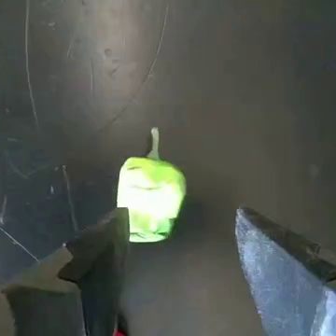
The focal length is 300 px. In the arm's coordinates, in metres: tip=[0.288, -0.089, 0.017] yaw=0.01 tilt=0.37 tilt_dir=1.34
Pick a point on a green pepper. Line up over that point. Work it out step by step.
Green pepper: pixel (151, 196)
Spot straight below the gripper: (177, 215)
Gap right in the picture: about -0.012 m
Gap up in the picture: about 0.009 m
Picture right, in the arm's axes = (cos(yaw), sin(yaw)) = (cos(0.01), sin(0.01)) = (1.000, 0.010)
Picture up, in the arm's axes = (-sin(yaw), cos(yaw)) = (-0.010, 1.000)
Move = gap right * picture right + gap up * picture up = -0.012 * (1.000, 0.010) + 0.009 * (-0.010, 1.000) = (-0.012, 0.009) m
Goal = tip + move = (0.288, -0.089) + (-0.012, 0.009) = (0.276, -0.080) m
Distance to move = sqrt((-0.012)^2 + 0.009^2) = 0.015 m
Lined up before the move (within 0.02 m)? 0.015 < 0.02, so yes
